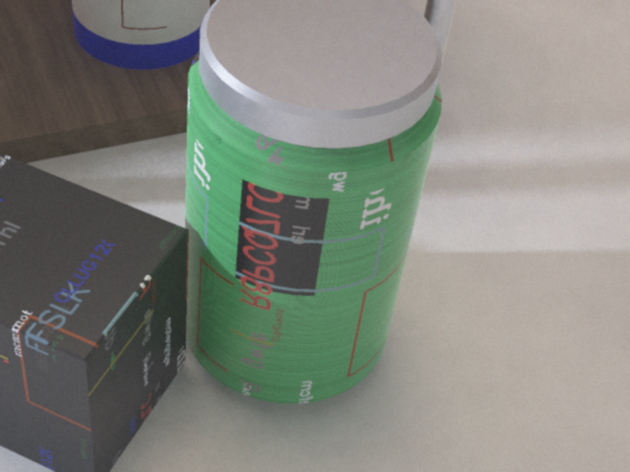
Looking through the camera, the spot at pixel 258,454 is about 40.4 centimeters away.
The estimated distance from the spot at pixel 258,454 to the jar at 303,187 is 12.0 centimeters.
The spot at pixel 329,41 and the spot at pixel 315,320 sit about 9.7 centimeters from each other.
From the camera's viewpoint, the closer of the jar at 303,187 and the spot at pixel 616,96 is the jar at 303,187.
